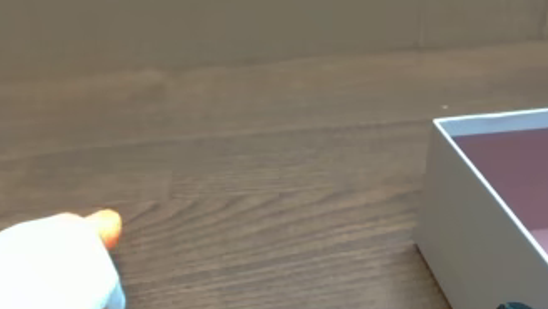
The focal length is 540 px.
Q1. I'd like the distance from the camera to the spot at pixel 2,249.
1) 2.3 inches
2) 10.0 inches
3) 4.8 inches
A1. 2

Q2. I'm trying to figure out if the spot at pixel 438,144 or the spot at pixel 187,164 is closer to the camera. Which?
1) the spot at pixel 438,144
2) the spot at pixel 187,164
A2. 1

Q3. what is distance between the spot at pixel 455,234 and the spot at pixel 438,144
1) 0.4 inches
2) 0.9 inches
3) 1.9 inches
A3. 3

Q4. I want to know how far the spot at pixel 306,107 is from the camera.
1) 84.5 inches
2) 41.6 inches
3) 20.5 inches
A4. 3

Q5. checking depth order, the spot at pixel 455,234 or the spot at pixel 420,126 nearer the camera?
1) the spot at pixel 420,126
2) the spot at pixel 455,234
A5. 2

